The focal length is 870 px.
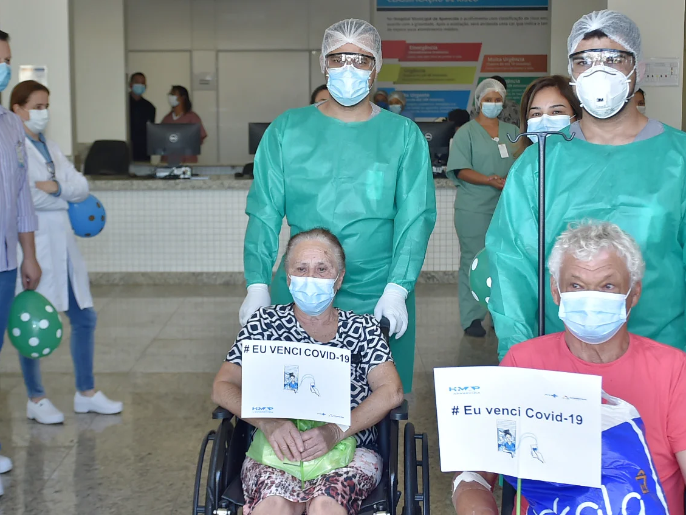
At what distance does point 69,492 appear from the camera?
10.0 feet

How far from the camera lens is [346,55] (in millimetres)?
2504

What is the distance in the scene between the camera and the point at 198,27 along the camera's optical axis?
34.0 feet

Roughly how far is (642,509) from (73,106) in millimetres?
6038

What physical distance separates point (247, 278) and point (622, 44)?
1.18 meters

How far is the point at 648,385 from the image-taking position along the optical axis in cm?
168

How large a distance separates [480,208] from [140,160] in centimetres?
584

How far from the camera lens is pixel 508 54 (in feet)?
34.1

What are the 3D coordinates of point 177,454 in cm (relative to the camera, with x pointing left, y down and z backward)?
(65, 77, -343)

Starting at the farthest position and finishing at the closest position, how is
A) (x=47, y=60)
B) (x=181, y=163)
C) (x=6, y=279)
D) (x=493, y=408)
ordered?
(x=181, y=163) > (x=47, y=60) > (x=6, y=279) > (x=493, y=408)

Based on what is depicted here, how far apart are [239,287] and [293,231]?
438cm

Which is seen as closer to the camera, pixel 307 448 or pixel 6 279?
pixel 307 448

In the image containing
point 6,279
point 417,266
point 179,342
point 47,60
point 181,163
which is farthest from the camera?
point 181,163

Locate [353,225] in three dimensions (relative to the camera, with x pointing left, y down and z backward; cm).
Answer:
(-3, -9, -253)

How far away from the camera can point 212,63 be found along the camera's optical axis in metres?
10.4

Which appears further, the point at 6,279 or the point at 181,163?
the point at 181,163

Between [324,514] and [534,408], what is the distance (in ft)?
2.20

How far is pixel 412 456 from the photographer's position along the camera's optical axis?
1.96 m

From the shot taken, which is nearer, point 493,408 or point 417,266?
point 493,408

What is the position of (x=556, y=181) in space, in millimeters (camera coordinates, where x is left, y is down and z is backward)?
(-504, -179, -2049)

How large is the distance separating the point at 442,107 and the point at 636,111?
28.6ft

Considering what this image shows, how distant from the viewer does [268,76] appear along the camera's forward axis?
10.4 meters

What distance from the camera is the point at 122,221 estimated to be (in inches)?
271
